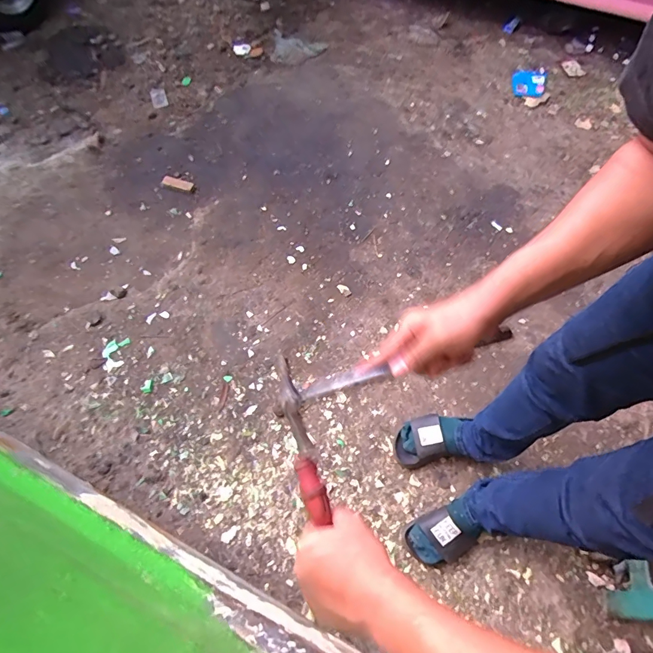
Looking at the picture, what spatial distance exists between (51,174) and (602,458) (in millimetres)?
1706

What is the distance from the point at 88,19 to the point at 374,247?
1688 mm

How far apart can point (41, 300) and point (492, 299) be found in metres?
1.305

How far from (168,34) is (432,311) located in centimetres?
206.2

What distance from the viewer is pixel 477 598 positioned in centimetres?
89.1

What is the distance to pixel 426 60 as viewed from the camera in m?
1.688

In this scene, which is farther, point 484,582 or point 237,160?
point 237,160

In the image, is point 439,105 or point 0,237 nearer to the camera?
point 0,237

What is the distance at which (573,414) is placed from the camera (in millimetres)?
640

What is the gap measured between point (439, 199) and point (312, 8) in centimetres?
114.8

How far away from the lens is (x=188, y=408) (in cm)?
107.4

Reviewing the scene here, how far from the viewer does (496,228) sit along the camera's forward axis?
1.331 m

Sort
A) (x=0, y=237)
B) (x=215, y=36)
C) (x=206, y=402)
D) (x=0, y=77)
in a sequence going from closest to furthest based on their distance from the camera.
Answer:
(x=206, y=402) → (x=0, y=237) → (x=0, y=77) → (x=215, y=36)

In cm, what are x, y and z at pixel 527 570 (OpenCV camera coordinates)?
(45.3, 55.2, 90.8)

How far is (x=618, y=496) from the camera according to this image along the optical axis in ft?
1.673

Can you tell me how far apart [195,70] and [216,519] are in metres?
1.669

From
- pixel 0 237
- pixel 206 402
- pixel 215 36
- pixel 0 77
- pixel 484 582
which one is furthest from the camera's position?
pixel 215 36

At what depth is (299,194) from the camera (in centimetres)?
139.2

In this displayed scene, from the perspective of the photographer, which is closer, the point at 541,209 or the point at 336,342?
the point at 336,342

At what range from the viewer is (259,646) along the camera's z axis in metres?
0.371

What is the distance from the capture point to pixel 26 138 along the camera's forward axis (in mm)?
1498

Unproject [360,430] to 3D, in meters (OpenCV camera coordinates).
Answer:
(0.090, 0.272, 1.056)

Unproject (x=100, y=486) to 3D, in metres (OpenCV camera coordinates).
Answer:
(-0.559, 0.395, 0.993)
